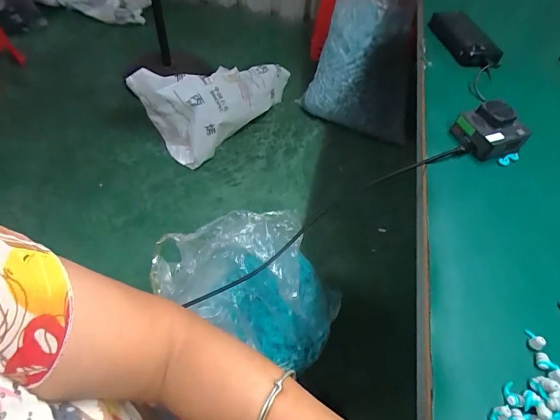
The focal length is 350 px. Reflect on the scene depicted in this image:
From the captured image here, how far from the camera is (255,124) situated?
5.086 feet

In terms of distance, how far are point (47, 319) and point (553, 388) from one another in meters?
0.396

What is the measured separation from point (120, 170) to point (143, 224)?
25.9 centimetres

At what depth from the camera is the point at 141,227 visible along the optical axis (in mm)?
1247

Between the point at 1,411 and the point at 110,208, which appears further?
the point at 110,208

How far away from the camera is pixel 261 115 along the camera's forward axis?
153.8 cm

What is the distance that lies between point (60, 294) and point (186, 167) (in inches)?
47.97

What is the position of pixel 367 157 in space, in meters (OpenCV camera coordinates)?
(0.367, -0.220, 1.461)

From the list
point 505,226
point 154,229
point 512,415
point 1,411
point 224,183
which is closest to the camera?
point 1,411

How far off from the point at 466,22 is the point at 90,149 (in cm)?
136.0

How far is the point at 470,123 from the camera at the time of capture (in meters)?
0.502

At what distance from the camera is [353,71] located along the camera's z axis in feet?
4.356

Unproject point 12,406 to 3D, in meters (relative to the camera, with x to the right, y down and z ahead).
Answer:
(-0.138, 0.102, 0.181)

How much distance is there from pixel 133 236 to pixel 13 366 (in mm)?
1145

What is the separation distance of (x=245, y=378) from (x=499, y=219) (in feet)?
1.275

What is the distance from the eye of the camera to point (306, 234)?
1.252m

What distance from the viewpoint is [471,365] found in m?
0.346

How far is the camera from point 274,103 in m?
1.498

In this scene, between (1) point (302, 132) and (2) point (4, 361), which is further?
(1) point (302, 132)

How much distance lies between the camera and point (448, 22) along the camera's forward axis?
0.643 m

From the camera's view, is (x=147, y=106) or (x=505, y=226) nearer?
(x=505, y=226)

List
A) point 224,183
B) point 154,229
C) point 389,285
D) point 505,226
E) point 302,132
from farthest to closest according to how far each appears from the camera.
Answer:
point 302,132
point 224,183
point 154,229
point 389,285
point 505,226

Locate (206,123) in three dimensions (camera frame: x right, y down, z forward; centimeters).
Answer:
(-27.4, -32.0, 129.6)
